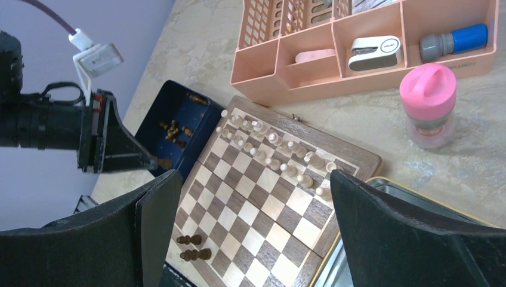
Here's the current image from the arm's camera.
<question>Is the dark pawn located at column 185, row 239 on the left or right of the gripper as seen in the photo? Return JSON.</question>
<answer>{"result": "left"}</answer>
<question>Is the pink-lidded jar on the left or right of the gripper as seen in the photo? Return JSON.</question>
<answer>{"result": "right"}</answer>
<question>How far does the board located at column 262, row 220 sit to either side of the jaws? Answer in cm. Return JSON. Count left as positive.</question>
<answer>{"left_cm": -0.9}</answer>
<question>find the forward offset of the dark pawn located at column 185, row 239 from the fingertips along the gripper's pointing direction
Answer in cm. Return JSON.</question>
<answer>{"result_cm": 6.2}</answer>
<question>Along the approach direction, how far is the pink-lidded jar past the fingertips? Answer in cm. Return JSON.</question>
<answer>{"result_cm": 8.8}</answer>
